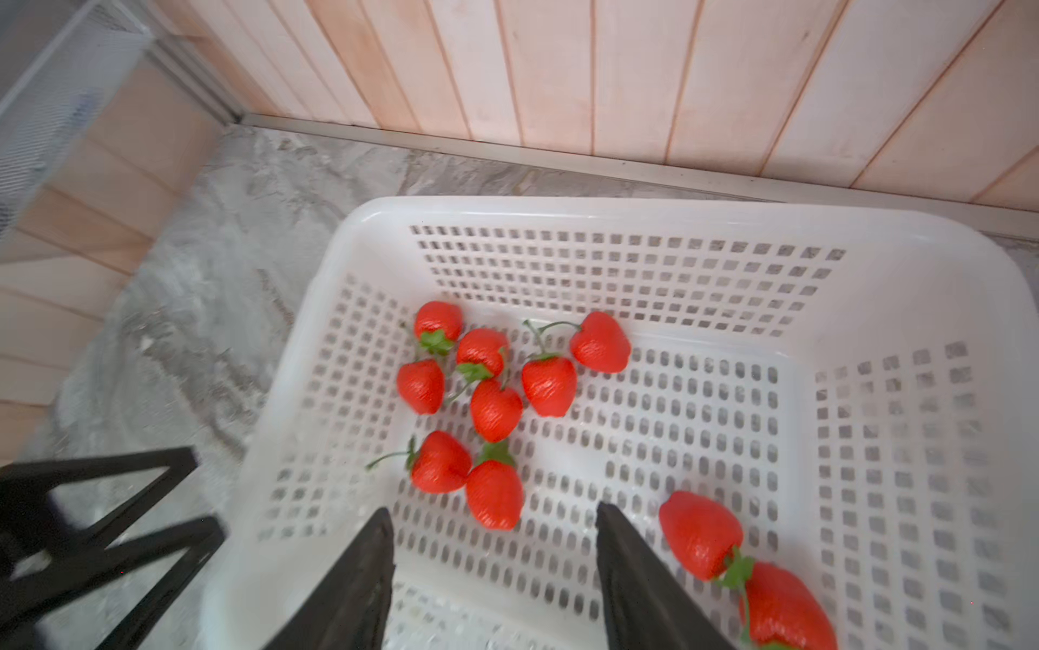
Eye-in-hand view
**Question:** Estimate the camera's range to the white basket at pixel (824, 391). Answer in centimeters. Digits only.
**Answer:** 22.9

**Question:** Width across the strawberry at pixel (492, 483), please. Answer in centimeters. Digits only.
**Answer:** 3.8

